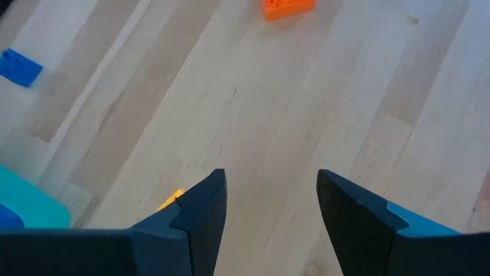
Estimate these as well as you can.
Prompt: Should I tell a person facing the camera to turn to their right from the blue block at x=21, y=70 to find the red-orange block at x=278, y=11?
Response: no

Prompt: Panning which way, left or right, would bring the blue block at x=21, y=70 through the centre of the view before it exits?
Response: left

